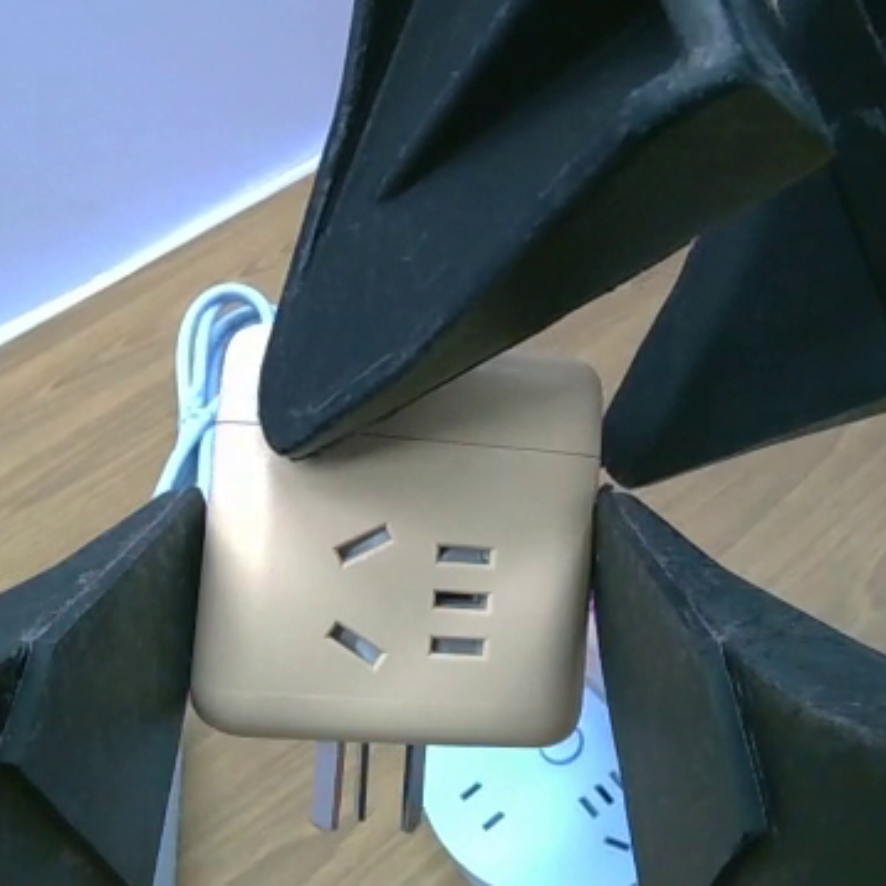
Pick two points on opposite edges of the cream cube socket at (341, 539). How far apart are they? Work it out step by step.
True size: about 5.3 cm
Opposite edges: (205, 527), (587, 561)
Size in pixels = sqrt((587 - 205)^2 + (561 - 527)^2) = 384 px
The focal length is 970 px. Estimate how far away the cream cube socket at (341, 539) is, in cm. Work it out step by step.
Distance from the camera = focal length * true size / size in pixels = 970 * 5.3 / 384 = 13.4 cm
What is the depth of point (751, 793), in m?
0.076
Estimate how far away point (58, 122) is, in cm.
56.5
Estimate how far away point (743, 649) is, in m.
0.085
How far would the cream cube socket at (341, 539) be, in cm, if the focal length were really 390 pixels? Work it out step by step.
Distance from the camera = focal length * true size / size in pixels = 390 * 5.3 / 384 = 5.4 cm
